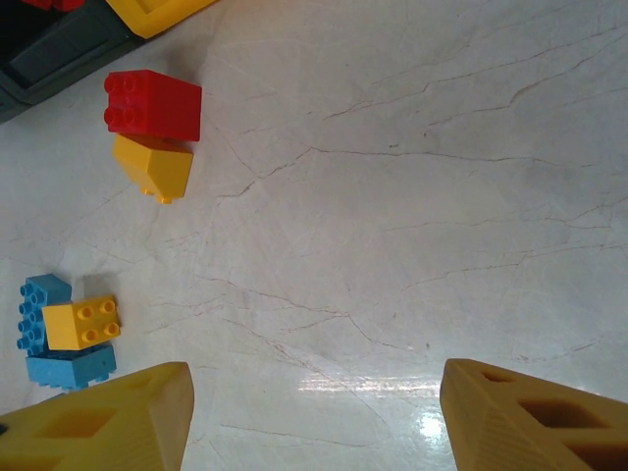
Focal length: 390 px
If the right half of the photo were blacked out, could you still see the red lego at pixel (151, 103)?
Yes
If the image is read out row by row starting from the top, is the red lego at pixel (151, 103) reached before the small blue brick at pixel (66, 370)?
Yes
